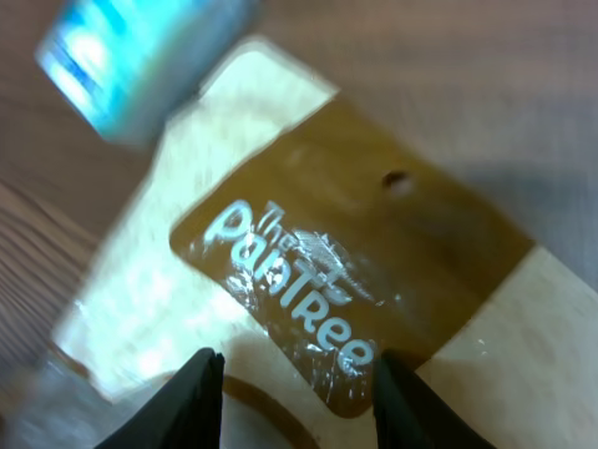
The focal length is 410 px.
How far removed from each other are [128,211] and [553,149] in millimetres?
150

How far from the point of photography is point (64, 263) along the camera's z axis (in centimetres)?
17.8

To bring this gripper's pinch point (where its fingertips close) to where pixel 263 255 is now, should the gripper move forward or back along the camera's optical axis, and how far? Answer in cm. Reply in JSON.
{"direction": "forward", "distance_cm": 3.4}

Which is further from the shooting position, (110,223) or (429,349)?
(110,223)

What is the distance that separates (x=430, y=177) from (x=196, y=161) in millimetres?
83

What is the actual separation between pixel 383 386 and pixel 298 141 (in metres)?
0.082

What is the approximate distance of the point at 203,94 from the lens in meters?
0.154

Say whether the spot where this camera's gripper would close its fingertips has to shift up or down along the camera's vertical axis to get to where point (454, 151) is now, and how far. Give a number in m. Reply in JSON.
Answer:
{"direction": "up", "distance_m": 0.056}

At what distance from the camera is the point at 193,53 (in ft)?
0.473

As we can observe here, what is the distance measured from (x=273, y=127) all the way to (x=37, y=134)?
13.1 centimetres

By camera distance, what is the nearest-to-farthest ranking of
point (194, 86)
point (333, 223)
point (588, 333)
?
point (588, 333) < point (333, 223) < point (194, 86)

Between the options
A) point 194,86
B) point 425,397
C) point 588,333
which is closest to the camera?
point 425,397

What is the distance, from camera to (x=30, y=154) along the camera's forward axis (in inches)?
7.75

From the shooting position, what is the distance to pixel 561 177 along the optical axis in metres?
0.104

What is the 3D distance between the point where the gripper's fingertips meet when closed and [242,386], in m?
0.042

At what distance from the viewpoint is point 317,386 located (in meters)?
0.119

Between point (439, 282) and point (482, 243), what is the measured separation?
0.016 m

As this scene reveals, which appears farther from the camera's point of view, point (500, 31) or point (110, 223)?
point (110, 223)

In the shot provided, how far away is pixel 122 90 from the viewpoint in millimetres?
138

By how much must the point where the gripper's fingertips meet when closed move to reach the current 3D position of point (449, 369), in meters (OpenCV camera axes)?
(0.039, 0.005, 0.014)

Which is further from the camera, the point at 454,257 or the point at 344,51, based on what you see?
the point at 344,51

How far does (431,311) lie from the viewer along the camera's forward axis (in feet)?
0.366

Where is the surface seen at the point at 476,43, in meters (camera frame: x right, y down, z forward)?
(0.052, -0.053, 0.117)

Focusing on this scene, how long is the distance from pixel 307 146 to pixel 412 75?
40 mm

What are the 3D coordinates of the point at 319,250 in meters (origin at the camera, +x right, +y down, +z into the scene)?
(0.006, 0.008, 0.123)

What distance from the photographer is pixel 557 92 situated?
0.106 metres

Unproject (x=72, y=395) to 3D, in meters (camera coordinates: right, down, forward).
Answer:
(-0.093, 0.070, 0.167)
